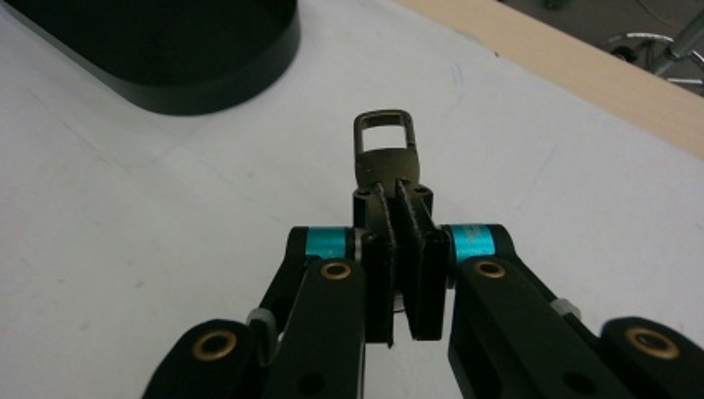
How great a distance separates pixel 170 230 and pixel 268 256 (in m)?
0.061

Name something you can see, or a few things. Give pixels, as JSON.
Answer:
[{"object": "little metal clasp", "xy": [386, 157]}]

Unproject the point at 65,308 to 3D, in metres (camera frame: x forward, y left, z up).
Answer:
(0.192, 0.153, -0.059)

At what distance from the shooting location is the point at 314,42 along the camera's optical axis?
279 mm

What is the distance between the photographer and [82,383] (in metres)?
0.177

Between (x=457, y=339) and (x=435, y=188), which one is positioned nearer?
(x=457, y=339)

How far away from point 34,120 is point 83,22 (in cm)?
9.5

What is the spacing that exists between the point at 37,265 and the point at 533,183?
0.975ft

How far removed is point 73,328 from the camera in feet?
0.615

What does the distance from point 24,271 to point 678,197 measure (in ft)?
1.278

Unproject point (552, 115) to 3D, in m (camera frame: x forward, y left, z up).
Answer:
(0.251, -0.140, 0.058)

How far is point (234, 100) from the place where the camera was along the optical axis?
0.809 feet

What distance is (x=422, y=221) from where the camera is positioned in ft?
0.284

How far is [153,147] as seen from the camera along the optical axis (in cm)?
23.6

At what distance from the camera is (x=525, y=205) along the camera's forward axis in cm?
22.1

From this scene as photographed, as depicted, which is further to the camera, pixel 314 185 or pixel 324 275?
pixel 314 185

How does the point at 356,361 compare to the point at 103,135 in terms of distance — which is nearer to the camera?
the point at 356,361

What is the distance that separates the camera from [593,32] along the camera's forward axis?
1178mm
